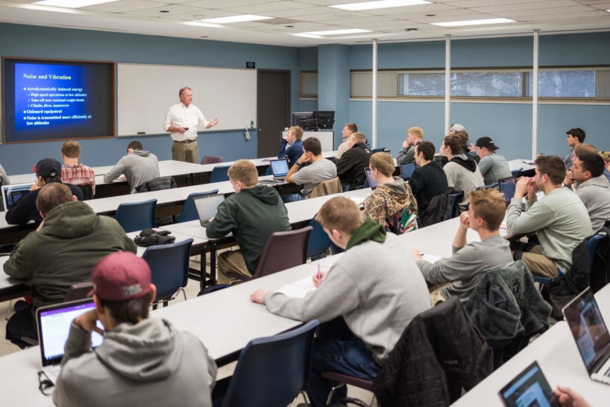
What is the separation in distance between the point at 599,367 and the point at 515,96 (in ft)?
31.9

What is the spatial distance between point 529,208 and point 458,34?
6.83 m

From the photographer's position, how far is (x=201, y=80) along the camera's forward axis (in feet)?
39.4

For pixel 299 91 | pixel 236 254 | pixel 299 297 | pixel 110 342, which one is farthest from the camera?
pixel 299 91

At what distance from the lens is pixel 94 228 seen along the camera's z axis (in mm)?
3182

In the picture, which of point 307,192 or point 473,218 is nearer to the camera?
point 473,218

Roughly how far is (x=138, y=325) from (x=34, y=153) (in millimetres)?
9089

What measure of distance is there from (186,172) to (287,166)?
126cm

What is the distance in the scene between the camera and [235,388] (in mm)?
2232

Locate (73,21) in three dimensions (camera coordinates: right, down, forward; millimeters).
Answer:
(-3250, -2565, 9016)

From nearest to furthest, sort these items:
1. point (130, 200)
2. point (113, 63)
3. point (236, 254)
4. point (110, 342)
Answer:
1. point (110, 342)
2. point (236, 254)
3. point (130, 200)
4. point (113, 63)

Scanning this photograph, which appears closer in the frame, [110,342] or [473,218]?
[110,342]

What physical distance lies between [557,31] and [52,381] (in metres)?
10.1

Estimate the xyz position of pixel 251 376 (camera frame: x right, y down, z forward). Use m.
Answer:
(-0.19, 0.61, 2.26)

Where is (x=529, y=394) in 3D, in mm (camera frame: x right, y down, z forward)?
(583, 497, 1669)

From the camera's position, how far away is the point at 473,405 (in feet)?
6.56

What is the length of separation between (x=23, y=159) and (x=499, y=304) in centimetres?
872

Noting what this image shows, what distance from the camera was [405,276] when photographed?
2.57 m

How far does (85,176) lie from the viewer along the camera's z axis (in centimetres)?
593

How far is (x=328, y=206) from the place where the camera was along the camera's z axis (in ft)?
8.94

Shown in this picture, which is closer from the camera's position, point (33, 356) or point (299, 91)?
point (33, 356)

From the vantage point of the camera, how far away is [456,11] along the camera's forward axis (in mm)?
8031

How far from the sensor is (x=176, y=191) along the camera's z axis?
20.7 ft
